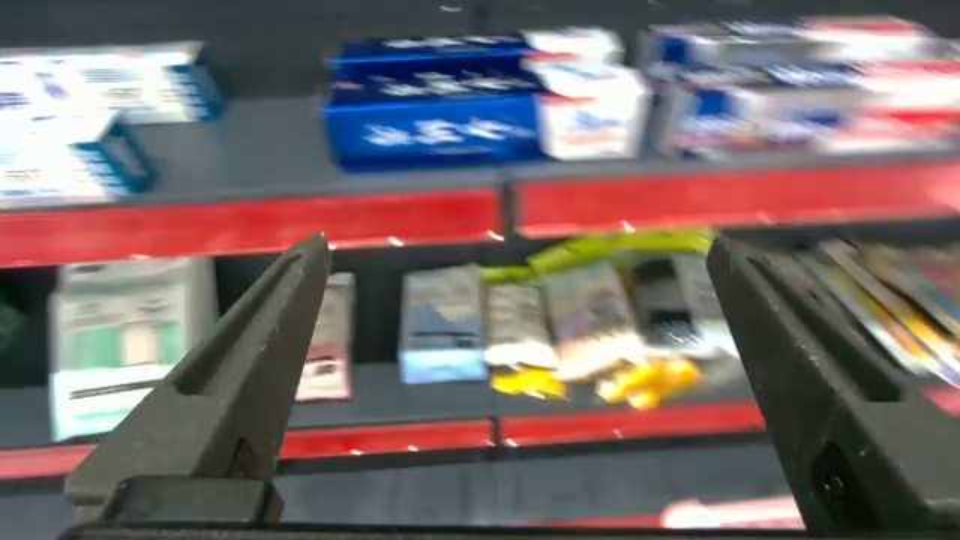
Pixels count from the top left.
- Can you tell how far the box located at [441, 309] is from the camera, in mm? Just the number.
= 743
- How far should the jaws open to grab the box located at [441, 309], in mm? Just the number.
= 116
